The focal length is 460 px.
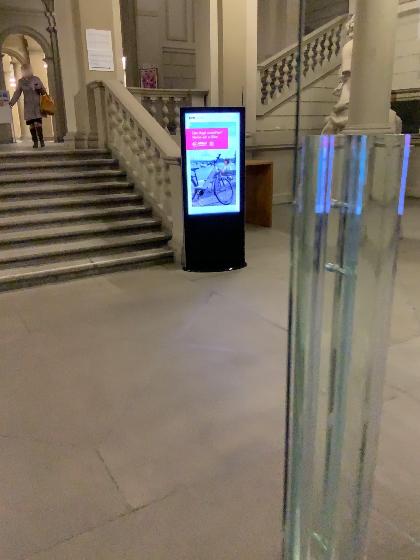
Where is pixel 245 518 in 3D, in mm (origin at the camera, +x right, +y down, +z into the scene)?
(149, 1017, 1929)

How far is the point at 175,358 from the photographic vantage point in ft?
10.9

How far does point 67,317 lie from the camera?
4129 millimetres

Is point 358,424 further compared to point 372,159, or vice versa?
point 358,424

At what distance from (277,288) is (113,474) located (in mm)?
2832

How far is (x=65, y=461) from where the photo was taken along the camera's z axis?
2293 mm

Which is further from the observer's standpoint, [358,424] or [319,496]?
[319,496]

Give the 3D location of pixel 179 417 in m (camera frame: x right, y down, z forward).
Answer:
(-0.17, 0.82, 2.63)

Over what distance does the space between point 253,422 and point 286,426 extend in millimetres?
192

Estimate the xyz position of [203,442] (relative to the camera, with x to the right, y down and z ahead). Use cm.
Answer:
(-3, 88, 242)

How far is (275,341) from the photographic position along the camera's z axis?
3570 millimetres

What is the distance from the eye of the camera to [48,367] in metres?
3.23

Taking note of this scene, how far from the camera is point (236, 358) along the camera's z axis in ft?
10.9

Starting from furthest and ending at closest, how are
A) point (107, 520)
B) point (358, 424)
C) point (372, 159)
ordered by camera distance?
point (107, 520)
point (358, 424)
point (372, 159)

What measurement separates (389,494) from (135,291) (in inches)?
127

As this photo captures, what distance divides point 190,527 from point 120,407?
3.25 feet

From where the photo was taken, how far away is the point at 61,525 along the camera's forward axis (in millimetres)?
1915

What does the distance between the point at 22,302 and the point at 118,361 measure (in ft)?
5.77

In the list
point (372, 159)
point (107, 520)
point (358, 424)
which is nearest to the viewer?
point (372, 159)

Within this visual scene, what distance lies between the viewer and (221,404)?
275cm

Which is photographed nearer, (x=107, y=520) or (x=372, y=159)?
(x=372, y=159)

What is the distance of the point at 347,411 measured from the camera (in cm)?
91

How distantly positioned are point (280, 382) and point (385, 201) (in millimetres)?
2339
